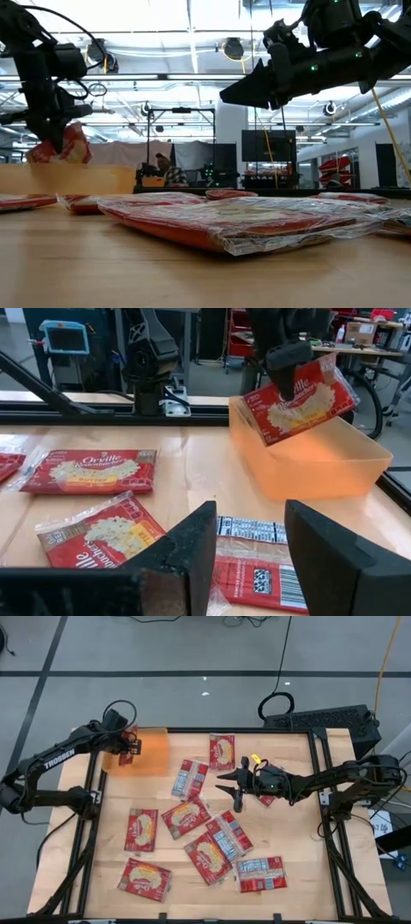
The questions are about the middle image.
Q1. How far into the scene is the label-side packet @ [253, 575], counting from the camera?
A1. 26.4 cm

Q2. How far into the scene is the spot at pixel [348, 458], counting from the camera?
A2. 44.6 cm

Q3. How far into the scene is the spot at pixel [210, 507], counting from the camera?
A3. 9.6 cm

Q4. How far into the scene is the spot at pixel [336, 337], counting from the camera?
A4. 308.8 cm

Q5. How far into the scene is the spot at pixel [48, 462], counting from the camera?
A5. 39.8 cm

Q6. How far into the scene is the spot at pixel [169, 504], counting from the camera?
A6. 35.7 cm

